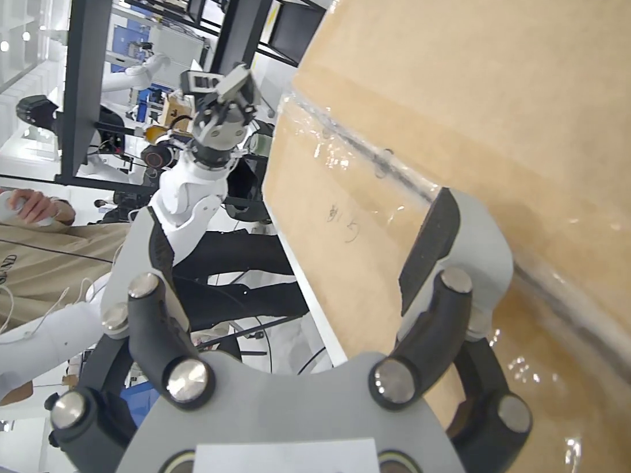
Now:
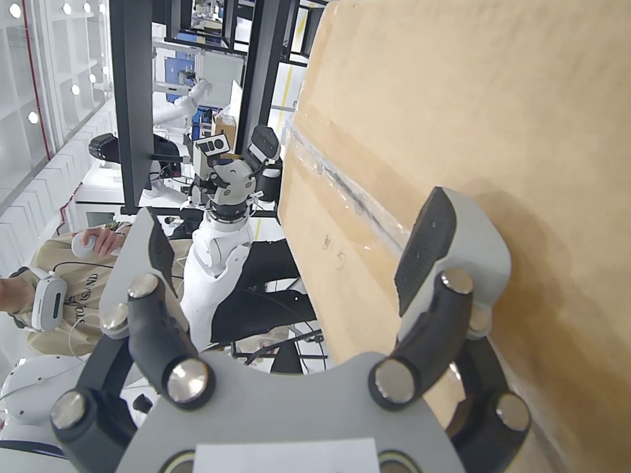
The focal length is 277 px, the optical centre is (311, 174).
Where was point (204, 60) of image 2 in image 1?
[160, 34]
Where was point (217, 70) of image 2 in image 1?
[173, 48]
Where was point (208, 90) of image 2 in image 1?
[165, 64]
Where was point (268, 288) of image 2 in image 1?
[210, 282]
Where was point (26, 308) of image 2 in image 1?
out of view
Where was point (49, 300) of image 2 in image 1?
out of view
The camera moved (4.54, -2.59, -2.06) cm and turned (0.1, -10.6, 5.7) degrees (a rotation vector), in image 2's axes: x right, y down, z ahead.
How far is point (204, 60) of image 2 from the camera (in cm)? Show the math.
Match in image 1: (160, 34)
Lens distortion: too large to triangulate
Depth ~ 385.1 cm
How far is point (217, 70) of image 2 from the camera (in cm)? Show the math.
Match in image 1: (173, 48)
Lens distortion: small
Corrected for the turn = (173, 48) rotated by (-0.1, 10.6, -5.7) degrees = (222, 69)
Parallax in x = 222 - 217 = 5 px, too small to triangulate
Depth ~ 389.6 cm
